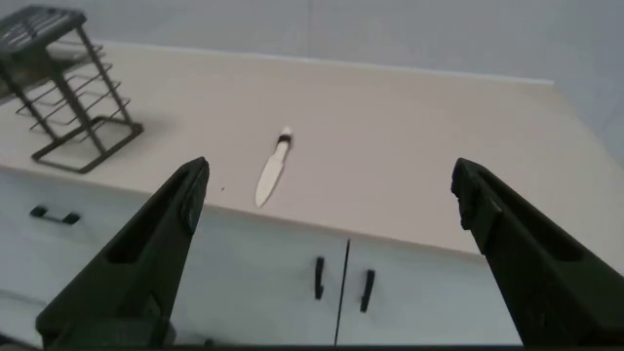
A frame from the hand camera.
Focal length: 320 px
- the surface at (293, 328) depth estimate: 28.6 inches
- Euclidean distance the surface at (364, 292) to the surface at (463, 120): 15.6 inches
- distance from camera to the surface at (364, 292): 21.5 inches
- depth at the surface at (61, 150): 22.3 inches
